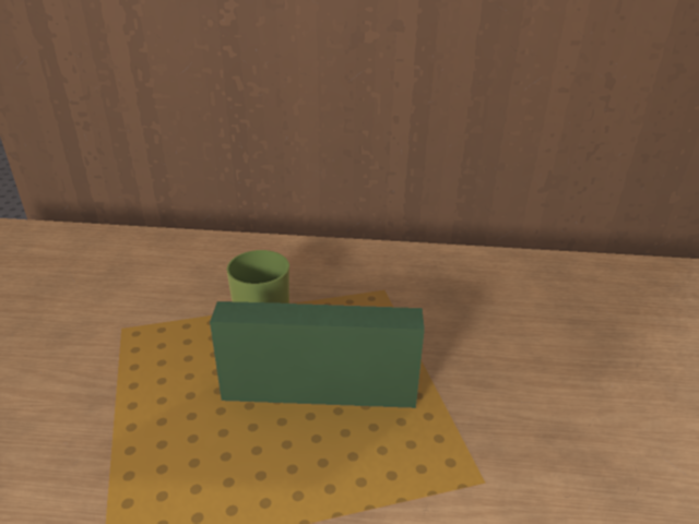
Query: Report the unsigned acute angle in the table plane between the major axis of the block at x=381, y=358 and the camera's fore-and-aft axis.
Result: Approx. 88 deg
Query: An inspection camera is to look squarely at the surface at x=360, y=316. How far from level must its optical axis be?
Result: Approx. 90 deg
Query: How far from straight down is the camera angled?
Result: Approx. 56 deg
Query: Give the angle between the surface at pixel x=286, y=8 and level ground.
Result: Approx. 90 deg
